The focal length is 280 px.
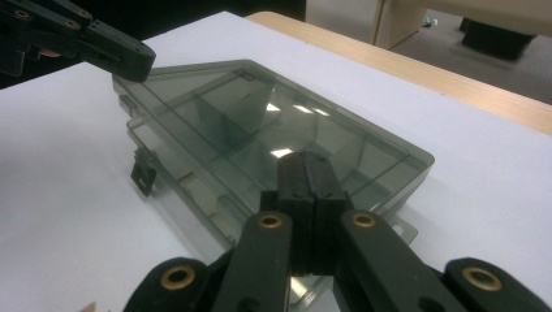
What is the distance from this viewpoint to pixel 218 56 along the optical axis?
15.35 inches

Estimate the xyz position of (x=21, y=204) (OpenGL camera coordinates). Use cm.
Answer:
(-20.5, -3.9, -22.6)

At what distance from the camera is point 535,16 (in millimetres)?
1128

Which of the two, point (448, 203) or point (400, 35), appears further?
point (400, 35)

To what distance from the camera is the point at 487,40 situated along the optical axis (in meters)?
1.680

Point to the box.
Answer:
(228, 117)

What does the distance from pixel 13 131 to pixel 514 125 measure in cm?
50.3

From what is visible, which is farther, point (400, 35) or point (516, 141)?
point (400, 35)

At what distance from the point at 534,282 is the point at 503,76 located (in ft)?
5.849

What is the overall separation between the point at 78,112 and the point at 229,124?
194mm

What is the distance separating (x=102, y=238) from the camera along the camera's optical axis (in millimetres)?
204

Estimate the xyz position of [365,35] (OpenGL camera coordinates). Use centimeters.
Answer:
(59.4, 80.0, -187.5)

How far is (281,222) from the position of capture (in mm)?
69

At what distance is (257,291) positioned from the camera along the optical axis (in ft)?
0.158

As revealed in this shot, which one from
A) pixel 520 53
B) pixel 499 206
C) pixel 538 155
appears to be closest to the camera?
pixel 499 206

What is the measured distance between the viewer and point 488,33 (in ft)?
5.447

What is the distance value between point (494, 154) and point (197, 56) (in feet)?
1.184

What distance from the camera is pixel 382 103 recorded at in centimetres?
30.6
